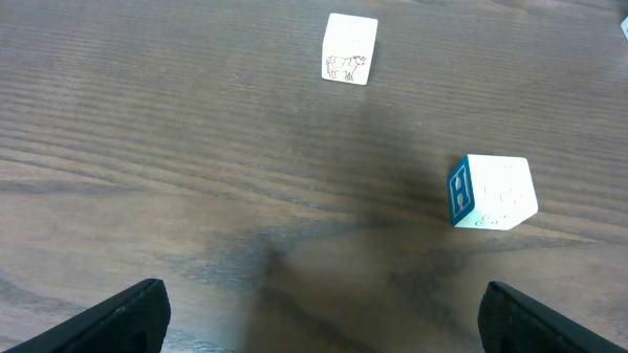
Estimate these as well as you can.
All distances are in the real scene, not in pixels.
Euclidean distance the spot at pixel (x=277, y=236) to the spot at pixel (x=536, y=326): 133 mm
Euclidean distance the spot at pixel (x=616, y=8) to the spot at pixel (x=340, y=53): 242 mm
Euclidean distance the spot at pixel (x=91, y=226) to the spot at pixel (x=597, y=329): 269 mm
